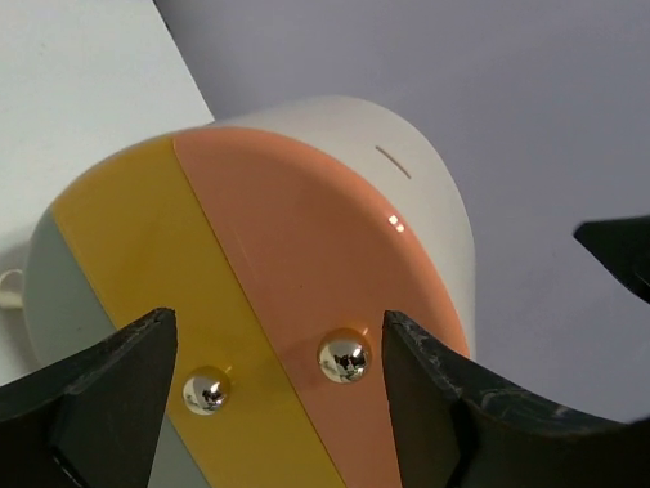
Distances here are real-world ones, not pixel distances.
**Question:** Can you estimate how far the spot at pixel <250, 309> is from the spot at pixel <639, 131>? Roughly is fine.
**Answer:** Around 20 inches.

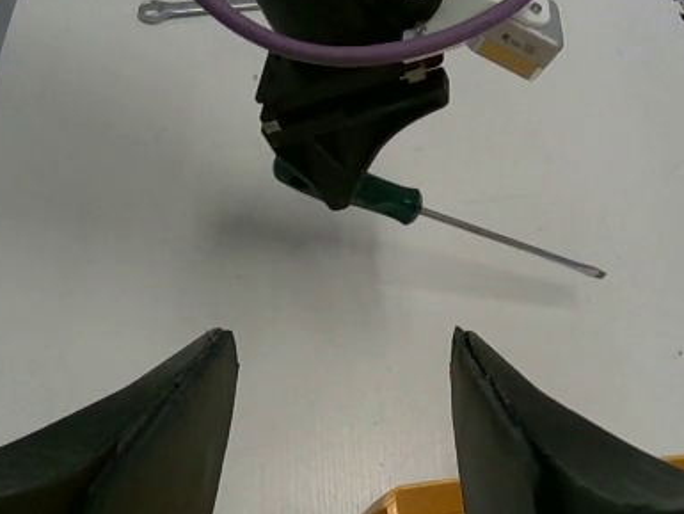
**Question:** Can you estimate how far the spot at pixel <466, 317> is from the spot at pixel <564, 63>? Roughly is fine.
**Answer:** Around 12 inches.

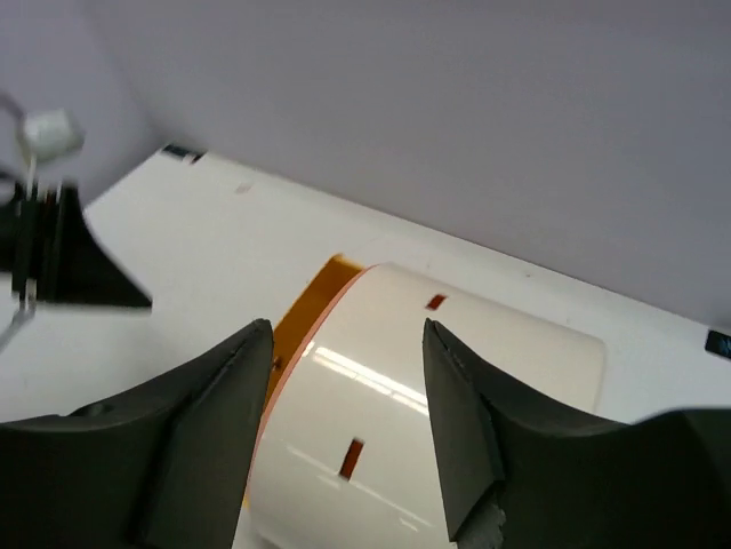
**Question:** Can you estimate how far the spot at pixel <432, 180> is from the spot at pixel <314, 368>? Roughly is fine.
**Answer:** Around 16 inches.

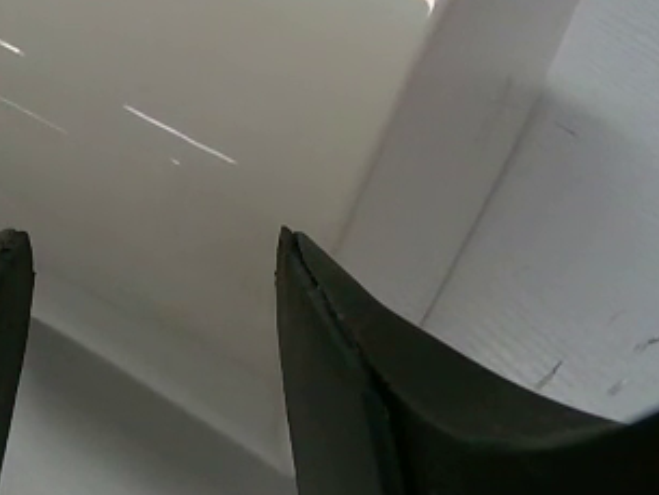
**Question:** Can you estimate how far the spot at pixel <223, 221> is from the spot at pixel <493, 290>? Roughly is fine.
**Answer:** Around 9 inches.

